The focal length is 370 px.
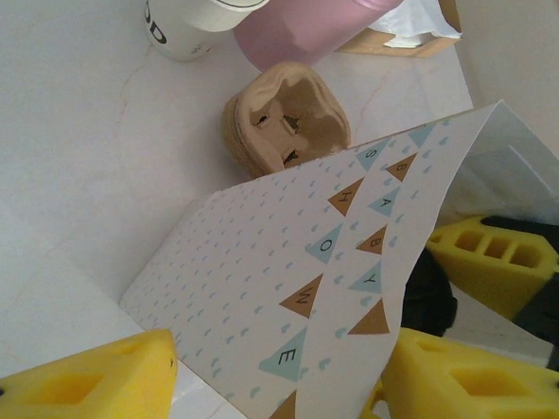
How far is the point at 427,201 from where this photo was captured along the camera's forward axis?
113 mm

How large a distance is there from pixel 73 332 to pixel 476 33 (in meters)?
0.743

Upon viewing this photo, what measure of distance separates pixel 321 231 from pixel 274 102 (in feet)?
0.826

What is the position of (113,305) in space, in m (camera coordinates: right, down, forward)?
(-0.131, 0.076, 0.291)

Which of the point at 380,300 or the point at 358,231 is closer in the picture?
the point at 380,300

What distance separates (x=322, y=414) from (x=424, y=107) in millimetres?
546

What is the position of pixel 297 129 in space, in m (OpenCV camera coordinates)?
(0.017, -0.079, 0.366)

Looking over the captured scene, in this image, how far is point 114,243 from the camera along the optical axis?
0.297 metres

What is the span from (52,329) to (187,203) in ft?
0.467

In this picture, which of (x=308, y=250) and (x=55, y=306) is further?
(x=55, y=306)

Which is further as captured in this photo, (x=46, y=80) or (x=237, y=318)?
(x=46, y=80)

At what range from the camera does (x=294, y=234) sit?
0.138 m

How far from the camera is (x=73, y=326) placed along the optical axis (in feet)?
0.899

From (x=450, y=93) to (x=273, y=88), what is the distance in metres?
0.400

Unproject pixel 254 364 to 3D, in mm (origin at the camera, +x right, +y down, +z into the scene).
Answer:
(-7, 44, 105)

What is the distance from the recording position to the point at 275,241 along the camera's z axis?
0.143 m

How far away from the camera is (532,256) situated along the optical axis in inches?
6.04

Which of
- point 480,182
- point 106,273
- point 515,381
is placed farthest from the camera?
point 106,273

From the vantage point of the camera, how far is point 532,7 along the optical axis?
0.581 meters

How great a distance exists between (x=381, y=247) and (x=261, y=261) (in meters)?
0.049

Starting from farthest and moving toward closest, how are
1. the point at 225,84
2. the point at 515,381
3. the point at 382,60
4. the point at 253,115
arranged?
the point at 382,60, the point at 225,84, the point at 253,115, the point at 515,381

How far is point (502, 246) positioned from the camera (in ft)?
0.531

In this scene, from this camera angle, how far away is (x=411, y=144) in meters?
0.139
